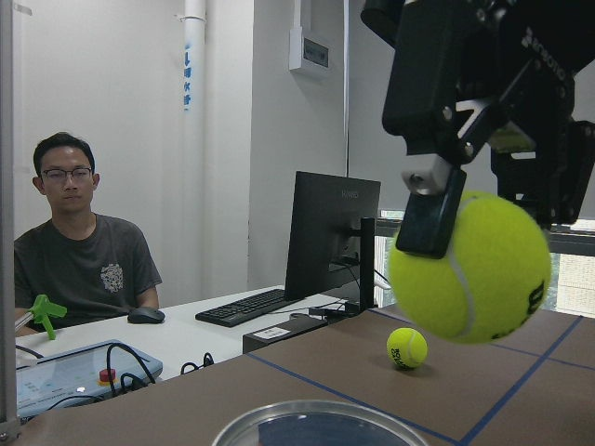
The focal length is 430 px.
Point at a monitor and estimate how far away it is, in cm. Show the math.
Position in the image: (336, 208)
Opposite edges: (329, 289), (340, 176)
Apparent span = √((340 - 329)² + (289 - 176)²) = 114 px
True span ≈ 31.4 cm
Depth = focal length × true span / apparent span = 430 × 31.4 / 114 = 118.4 cm
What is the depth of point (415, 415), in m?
0.587
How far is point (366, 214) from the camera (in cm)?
134.3
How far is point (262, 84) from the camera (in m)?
2.430
